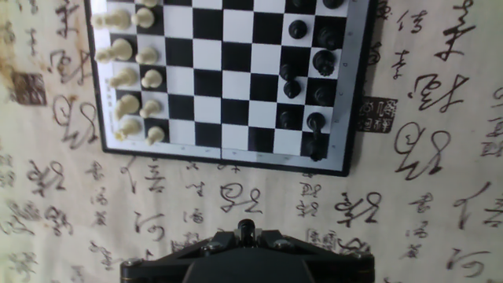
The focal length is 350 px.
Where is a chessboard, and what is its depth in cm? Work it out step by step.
Location: (229, 75)
Edge pixels: (95, 88), (361, 88)
Size in pixels = 361 - 95 = 266 px
Actual size ≈ 21.8 cm
Distance from the camera = focal length * actual size / size in pixels = 350 * 21.8 / 266 = 28.7 cm
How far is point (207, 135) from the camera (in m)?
0.30
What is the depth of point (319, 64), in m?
0.24
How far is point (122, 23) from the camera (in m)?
0.27
